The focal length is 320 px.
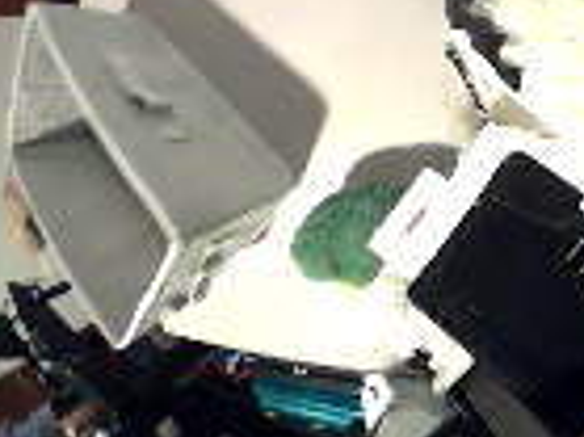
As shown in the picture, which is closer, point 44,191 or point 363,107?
point 363,107

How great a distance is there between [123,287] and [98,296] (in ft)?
0.112

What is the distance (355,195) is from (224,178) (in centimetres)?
10.6

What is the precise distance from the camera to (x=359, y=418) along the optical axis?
0.454m

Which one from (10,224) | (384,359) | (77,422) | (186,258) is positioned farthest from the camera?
(10,224)

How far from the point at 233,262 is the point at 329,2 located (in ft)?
1.043

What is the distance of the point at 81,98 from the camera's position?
0.684 ft

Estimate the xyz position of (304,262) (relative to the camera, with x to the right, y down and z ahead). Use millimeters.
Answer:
(9, 33, 235)

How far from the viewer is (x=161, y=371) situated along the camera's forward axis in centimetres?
87.0

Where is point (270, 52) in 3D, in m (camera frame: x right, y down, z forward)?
(-0.022, -0.164, 0.289)

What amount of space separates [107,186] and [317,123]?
334 mm

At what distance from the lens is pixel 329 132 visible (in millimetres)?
287

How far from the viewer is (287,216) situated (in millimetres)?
340

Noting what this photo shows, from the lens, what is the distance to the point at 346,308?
1.114ft

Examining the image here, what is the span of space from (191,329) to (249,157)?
354 millimetres

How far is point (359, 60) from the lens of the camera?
0.824ft

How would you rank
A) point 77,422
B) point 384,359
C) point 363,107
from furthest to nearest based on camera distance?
point 77,422 → point 384,359 → point 363,107

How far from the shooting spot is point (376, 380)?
15.42 inches

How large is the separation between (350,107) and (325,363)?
0.306 m

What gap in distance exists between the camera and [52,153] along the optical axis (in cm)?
39.6

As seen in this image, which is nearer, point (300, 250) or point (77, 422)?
point (300, 250)

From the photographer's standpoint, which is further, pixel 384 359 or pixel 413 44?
pixel 384 359

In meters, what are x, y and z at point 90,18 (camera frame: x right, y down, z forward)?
(-0.226, -0.218, 0.273)
